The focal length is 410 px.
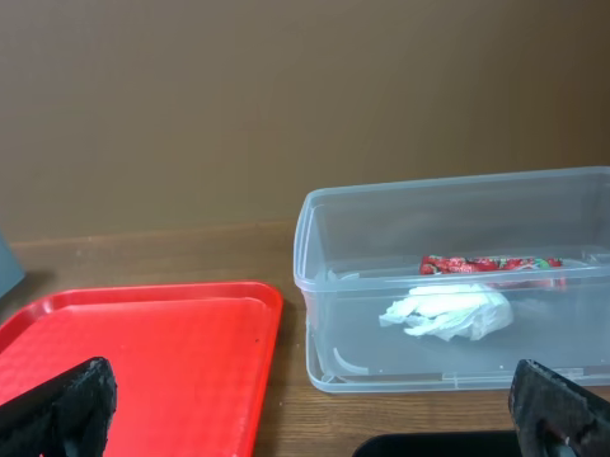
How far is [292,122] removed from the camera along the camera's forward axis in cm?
57.2

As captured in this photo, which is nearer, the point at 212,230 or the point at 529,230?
the point at 529,230

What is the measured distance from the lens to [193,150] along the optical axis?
0.598 meters

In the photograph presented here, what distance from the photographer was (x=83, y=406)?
8.3cm

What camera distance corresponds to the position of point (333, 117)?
56.5 centimetres

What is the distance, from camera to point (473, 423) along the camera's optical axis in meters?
0.284

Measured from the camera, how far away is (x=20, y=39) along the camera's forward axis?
21.52 inches

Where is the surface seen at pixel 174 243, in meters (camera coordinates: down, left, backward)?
(0.021, 0.191, -0.609)

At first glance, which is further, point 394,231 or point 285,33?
point 285,33

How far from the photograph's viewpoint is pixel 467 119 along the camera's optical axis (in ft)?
1.815

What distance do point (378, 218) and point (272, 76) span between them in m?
0.248

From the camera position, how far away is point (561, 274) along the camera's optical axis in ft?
0.852

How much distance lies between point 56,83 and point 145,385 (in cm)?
44.8

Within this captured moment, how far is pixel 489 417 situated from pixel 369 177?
37.9cm

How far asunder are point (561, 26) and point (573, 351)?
1.318ft

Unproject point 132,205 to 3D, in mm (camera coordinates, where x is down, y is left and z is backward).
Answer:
(-37, 268, -645)

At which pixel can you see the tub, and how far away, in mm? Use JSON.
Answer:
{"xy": [329, 229], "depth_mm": 448}

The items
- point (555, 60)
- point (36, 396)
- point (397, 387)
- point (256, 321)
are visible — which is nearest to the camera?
point (36, 396)
